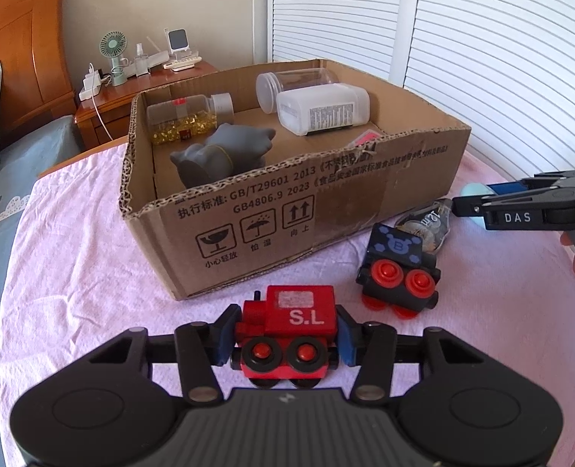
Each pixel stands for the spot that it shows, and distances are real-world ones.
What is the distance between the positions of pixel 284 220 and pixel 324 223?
32 millimetres

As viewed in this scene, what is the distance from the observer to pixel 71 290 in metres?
0.17

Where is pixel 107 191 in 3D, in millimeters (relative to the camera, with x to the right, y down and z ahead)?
(-187, -45, 250)

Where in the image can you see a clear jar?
(289, 83)

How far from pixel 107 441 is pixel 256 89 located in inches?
14.80

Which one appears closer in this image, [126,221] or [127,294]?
[126,221]

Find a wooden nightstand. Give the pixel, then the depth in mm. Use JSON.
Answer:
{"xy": [137, 87], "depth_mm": 699}

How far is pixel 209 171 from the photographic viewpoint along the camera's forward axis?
0.575 feet

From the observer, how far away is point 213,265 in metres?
0.16

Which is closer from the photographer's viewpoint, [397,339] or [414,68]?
[397,339]

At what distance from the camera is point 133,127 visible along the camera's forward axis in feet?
0.65

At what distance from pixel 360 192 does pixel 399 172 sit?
3.4 centimetres

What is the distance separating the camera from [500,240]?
21.1 centimetres

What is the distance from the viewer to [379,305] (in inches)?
6.58

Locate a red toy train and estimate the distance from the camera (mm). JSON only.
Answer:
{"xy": [287, 336], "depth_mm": 119}

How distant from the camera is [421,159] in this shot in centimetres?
18.0

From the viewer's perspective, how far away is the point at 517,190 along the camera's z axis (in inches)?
8.69

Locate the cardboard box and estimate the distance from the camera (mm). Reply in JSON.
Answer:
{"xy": [289, 201], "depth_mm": 152}

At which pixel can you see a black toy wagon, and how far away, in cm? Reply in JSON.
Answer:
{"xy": [397, 272], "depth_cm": 15.3}

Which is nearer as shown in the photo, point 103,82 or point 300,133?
point 300,133

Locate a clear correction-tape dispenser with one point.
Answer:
(428,225)

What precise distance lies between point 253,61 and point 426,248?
4.258 ft

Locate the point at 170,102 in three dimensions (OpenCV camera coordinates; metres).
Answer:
(-0.124, -0.140, 0.259)
